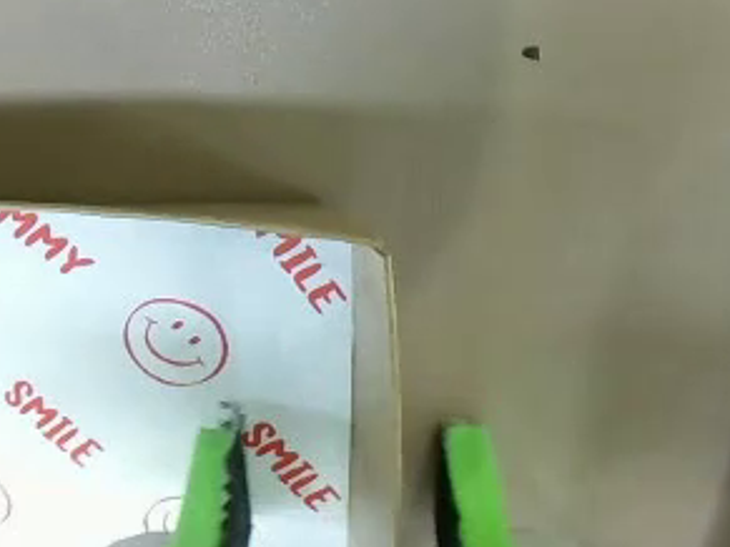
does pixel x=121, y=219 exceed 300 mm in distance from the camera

no

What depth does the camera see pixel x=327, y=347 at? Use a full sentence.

In camera coordinates, pixel x=327, y=347 has a depth of 148 mm.

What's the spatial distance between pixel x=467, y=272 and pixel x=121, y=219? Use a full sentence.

Measured in 3D, the distance from pixel x=467, y=272 to pixel x=121, y=219 is 55 mm.

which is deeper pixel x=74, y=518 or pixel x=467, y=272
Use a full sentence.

Between pixel x=74, y=518 and pixel x=467, y=272, the one lying at greater depth is pixel x=74, y=518.

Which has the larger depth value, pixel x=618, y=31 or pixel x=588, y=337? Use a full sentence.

Looking at pixel x=618, y=31 and pixel x=588, y=337, the one further back is pixel x=588, y=337.

